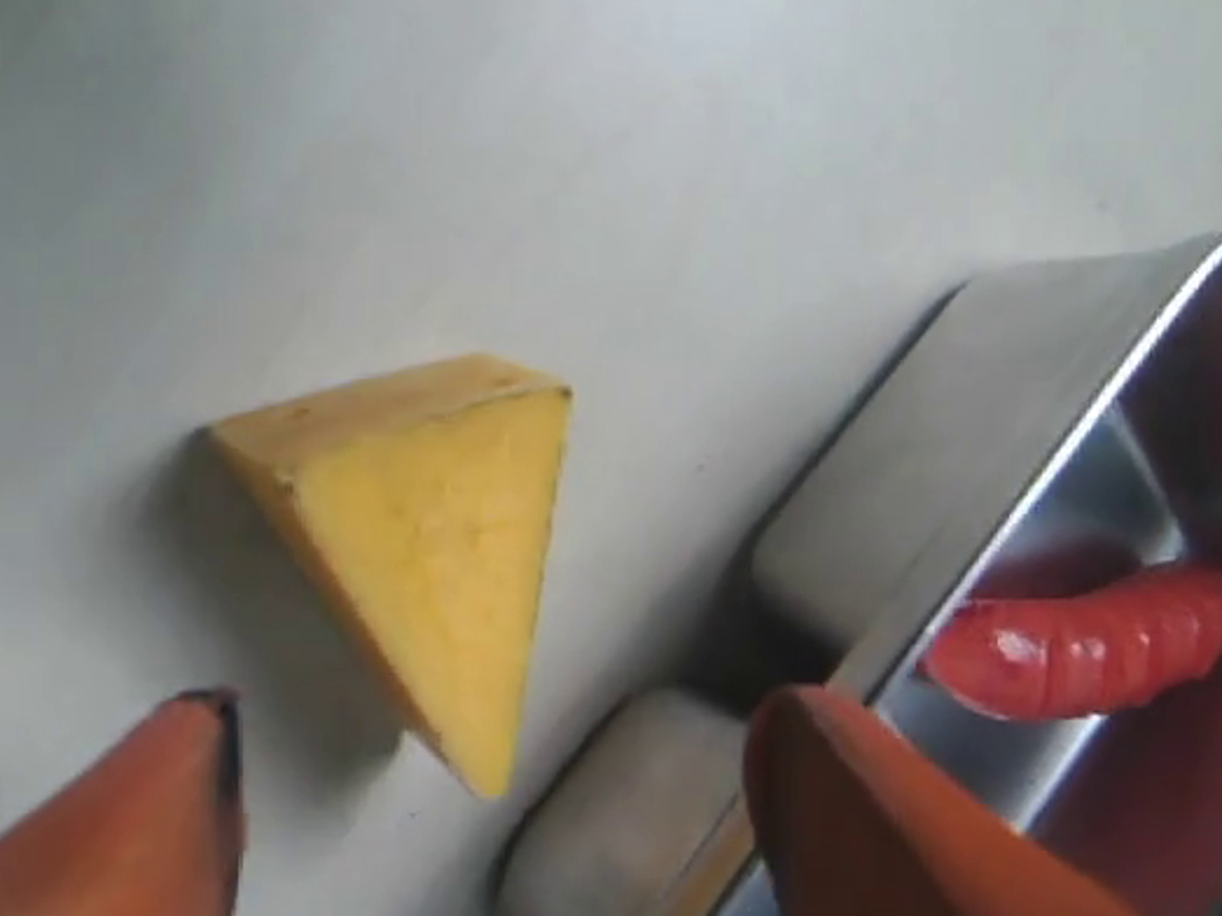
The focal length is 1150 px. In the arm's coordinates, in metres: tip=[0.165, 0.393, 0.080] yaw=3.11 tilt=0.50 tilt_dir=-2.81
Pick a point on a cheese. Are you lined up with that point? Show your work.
Cheese: at (407, 484)
Where the gripper would land: (337, 616)
Offset right in the picture ≈ 0.009 m
Offset up in the picture ≈ 0.020 m
Picture right, in the arm's axes = (cos(yaw), sin(yaw)) = (cos(3.11), sin(3.11)) = (-1.000, 0.032)
Picture up, in the arm's axes = (-sin(yaw), cos(yaw)) = (-0.032, -1.000)
Move = offset right × picture right + offset up × picture up = 0.009 × (-1.000, 0.032) + 0.020 × (-0.032, -1.000) = (-0.010, -0.020) m
Goal = tip + move = (0.165, 0.393) + (-0.010, -0.020) = (0.155, 0.373) m
Distance to move = √((-0.010)² + (-0.020)²) = 0.022 m
Lined up (within 0.02 m)? 0.022 ≥ 0.02, so no
